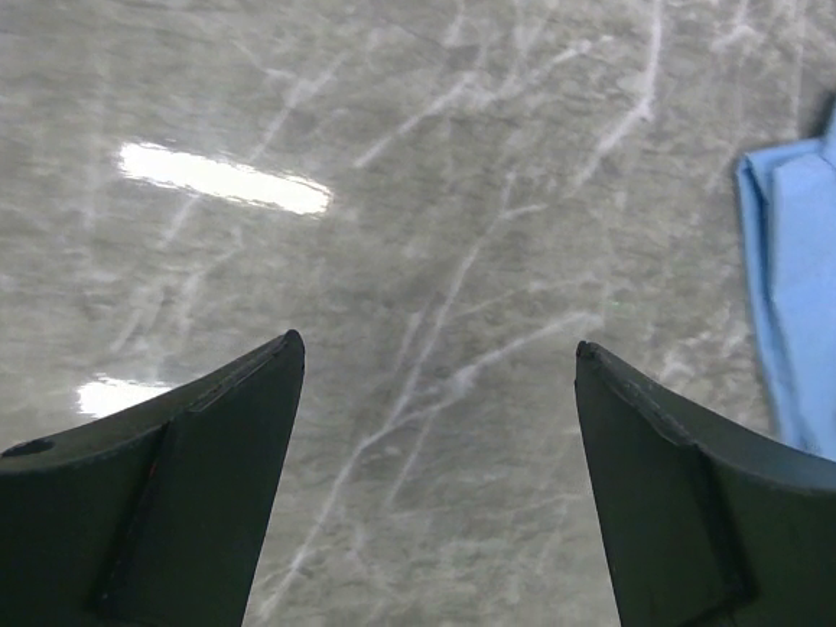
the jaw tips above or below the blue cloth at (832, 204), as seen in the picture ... Below.
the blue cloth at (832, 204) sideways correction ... Right by 9.2 in.
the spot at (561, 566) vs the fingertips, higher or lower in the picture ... Lower.
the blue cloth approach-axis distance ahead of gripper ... 7.1 in.
